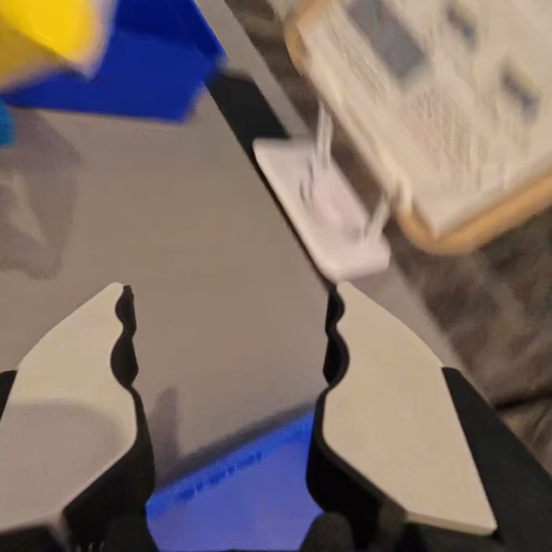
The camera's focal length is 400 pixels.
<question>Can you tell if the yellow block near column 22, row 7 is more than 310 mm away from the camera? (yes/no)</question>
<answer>no</answer>
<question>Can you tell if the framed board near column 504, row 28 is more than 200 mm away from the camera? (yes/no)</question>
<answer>yes</answer>
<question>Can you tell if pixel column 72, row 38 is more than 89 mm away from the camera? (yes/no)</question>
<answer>yes</answer>
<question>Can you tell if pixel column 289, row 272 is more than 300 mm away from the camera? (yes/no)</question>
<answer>yes</answer>
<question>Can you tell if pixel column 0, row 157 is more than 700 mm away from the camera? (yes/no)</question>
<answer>no</answer>
